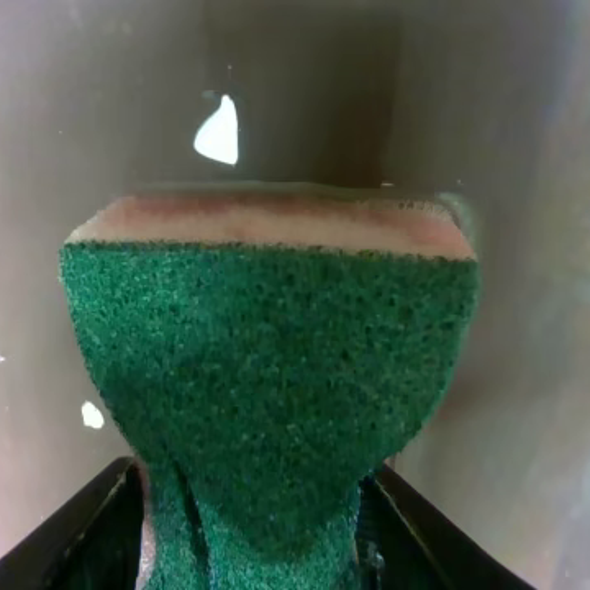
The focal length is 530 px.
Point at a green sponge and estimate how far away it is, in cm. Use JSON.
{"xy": [269, 346], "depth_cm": 7.3}
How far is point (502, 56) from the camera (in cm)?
7.7
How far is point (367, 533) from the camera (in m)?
0.09
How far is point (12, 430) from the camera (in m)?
0.11
